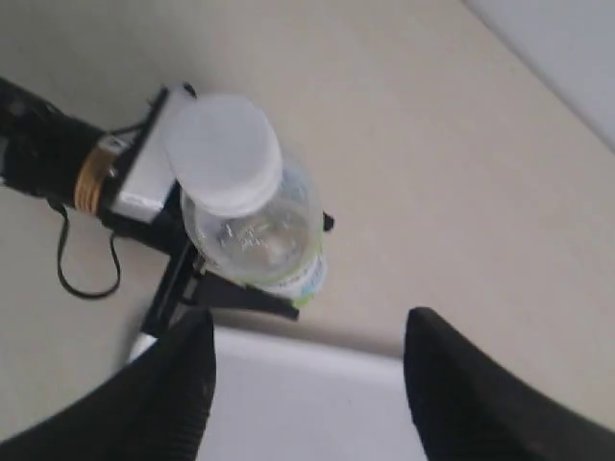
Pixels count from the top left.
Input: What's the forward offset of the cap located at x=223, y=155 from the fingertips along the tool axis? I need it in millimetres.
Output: Projected onto the approach axis, the distance from the fingertips to the cap located at x=223, y=155 comes to 59 millimetres.
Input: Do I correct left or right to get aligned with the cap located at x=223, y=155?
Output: Relative to the gripper, the cap located at x=223, y=155 is on the left.
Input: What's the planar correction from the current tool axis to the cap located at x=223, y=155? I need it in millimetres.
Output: To line the gripper up with the cap located at x=223, y=155 in its own frame, it should move 29 millimetres to the left and 35 millimetres up.
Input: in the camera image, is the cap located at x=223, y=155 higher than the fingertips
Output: Yes.
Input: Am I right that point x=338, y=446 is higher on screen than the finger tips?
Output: No.
